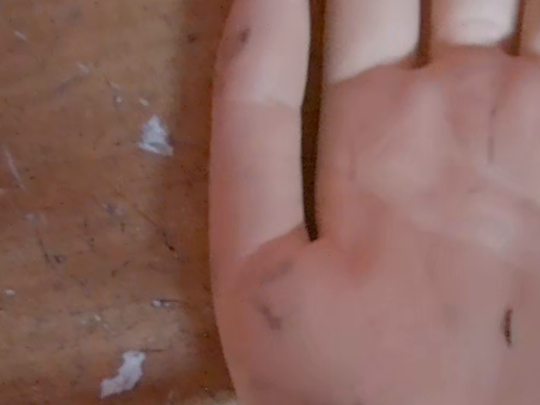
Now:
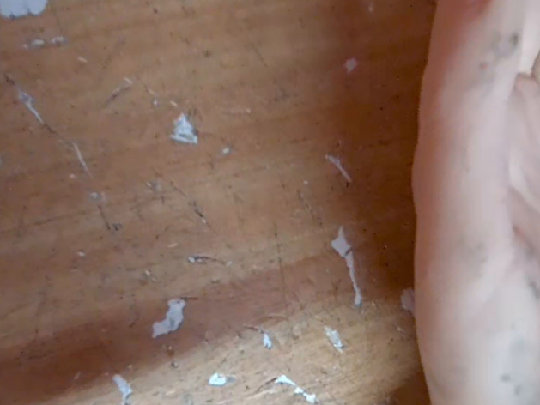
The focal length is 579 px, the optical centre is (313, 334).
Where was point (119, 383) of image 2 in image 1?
out of view
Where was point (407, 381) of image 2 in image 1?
out of view
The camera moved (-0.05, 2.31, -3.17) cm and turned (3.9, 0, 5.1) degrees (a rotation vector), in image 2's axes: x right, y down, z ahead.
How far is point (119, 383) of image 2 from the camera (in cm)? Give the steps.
Same point in image 1: out of view, so can't triangulate
Depth by eye ≈ 14.6 cm
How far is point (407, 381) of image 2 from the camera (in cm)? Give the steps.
Same point in image 1: out of view, so can't triangulate
Depth by eye ≈ 18.1 cm
